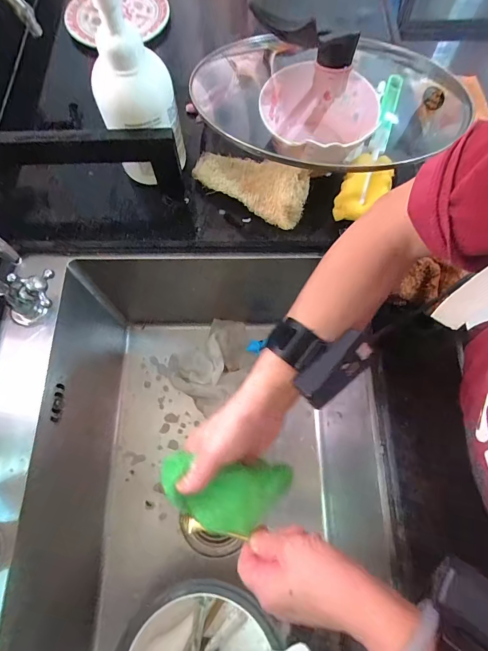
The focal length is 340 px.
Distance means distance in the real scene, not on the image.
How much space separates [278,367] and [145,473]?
35.2 centimetres

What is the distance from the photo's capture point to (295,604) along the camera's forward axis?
0.25 metres

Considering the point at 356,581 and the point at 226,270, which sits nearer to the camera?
the point at 356,581

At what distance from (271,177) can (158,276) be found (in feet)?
0.65

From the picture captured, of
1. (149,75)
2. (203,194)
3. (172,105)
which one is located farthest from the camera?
(203,194)

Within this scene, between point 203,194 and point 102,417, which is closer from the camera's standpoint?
point 203,194

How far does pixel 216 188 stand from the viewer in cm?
42.8

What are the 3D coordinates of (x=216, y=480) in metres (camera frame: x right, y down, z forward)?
(-0.027, 0.147, 0.319)

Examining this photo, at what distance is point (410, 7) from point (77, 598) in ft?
5.84

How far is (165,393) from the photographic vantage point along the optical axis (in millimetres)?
576

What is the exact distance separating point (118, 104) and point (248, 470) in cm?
38.5

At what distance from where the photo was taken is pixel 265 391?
304 mm

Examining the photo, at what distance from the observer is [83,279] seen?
448mm

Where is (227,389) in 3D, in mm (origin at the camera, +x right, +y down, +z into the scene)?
(-27, 105, 558)

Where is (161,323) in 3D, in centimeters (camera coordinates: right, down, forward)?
(-14.7, -0.3, 61.2)

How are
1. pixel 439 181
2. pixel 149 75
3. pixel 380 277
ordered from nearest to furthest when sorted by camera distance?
pixel 439 181
pixel 380 277
pixel 149 75

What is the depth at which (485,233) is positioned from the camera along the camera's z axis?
223mm

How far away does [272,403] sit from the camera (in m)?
0.31

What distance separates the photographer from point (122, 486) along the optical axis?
1.707ft

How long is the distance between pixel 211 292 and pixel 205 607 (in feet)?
1.39

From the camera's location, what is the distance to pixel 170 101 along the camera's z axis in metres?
0.38

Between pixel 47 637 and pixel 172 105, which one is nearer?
pixel 172 105

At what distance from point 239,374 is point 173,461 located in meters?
0.27
